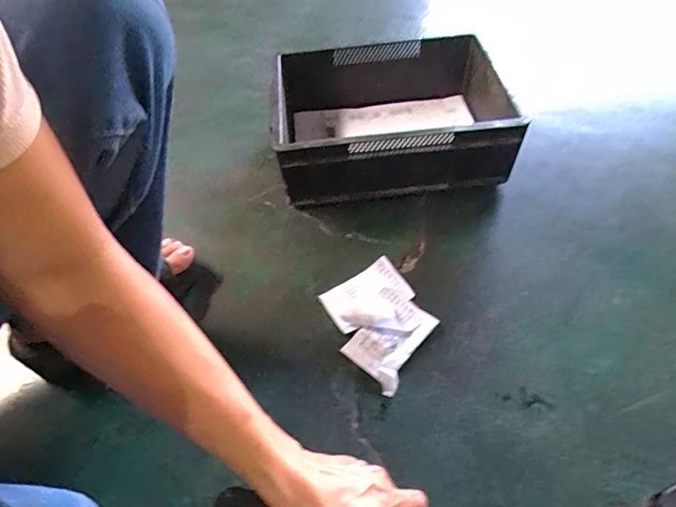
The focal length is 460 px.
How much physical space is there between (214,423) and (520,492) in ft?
1.030

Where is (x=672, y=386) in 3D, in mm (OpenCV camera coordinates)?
(360, 143, 492)

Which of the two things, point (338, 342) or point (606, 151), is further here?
point (606, 151)

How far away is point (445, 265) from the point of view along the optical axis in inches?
23.88

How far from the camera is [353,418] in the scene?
49.0 centimetres

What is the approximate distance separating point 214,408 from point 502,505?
1.000ft

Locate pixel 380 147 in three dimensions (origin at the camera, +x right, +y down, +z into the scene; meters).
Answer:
(0.056, -0.139, 0.602)

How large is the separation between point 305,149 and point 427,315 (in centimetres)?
25.5

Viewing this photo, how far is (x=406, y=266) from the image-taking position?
610 mm

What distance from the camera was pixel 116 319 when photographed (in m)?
0.289

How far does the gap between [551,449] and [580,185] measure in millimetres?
391

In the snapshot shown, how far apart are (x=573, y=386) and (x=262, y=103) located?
69.8 cm

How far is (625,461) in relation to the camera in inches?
17.70

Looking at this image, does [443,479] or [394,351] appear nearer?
[443,479]

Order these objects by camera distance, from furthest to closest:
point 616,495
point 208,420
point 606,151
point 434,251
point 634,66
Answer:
point 634,66 > point 606,151 > point 434,251 > point 616,495 > point 208,420

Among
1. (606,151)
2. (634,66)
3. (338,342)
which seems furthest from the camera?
(634,66)

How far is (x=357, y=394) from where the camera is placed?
1.652ft

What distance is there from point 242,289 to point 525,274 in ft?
1.226

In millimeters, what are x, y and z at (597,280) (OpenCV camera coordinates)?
(327, 34, 575)

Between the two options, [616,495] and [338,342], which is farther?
[338,342]

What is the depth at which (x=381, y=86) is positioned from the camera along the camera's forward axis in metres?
0.779

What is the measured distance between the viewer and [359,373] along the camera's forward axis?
0.518 metres

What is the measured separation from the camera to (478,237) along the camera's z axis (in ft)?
2.082
